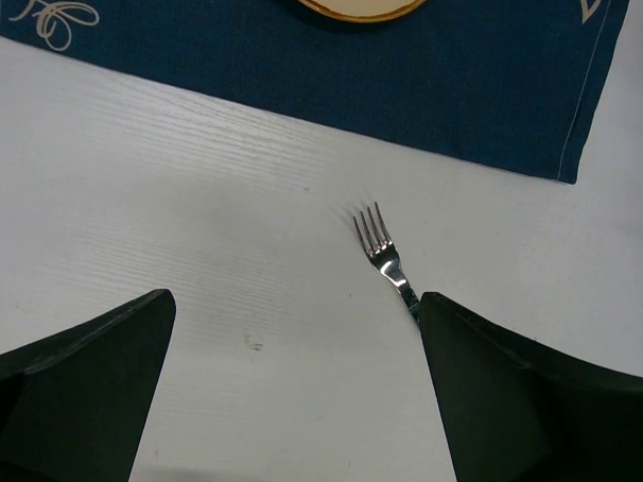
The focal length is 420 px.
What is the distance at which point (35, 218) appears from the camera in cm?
27.5

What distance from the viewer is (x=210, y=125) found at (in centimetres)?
29.1

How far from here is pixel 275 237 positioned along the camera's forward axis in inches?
12.38

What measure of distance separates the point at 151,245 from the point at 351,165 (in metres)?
0.160

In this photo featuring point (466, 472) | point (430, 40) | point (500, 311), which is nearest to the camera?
point (466, 472)

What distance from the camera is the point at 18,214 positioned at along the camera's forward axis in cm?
27.3

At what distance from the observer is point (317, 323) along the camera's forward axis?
1.095 feet

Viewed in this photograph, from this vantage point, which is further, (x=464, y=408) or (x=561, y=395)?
(x=464, y=408)

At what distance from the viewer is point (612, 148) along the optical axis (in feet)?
1.212

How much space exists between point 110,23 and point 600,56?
0.375m

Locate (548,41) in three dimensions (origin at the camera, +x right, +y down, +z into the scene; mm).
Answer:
(180, -158, 335)

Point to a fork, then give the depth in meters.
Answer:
(380, 244), 0.334 meters

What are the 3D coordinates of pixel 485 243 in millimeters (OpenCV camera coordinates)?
(140, 2, 356)

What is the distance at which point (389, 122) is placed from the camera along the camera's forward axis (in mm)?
318

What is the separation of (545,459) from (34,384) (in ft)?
0.301

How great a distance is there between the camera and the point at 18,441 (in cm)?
6.9

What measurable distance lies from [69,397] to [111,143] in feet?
0.775

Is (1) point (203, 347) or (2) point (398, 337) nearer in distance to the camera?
(1) point (203, 347)
